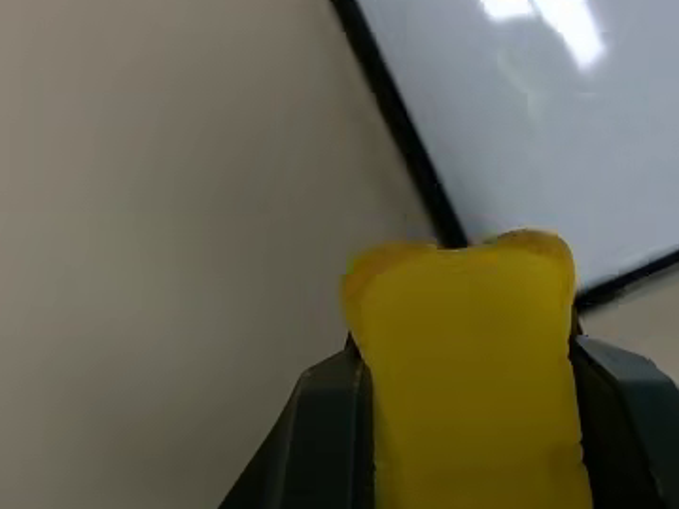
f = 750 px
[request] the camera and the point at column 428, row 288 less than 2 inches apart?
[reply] no
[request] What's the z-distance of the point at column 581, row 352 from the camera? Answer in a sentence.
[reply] Relative to the camera, the point at column 581, row 352 sits at a depth of 3 inches.
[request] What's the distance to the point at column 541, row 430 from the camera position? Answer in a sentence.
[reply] The estimated depth of the point at column 541, row 430 from the camera is 3 inches.
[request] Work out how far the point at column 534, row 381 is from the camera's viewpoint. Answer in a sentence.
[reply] The camera is separated from the point at column 534, row 381 by 3 inches.
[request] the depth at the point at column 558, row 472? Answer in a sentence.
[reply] The point at column 558, row 472 appears at a camera distance of 3 inches.
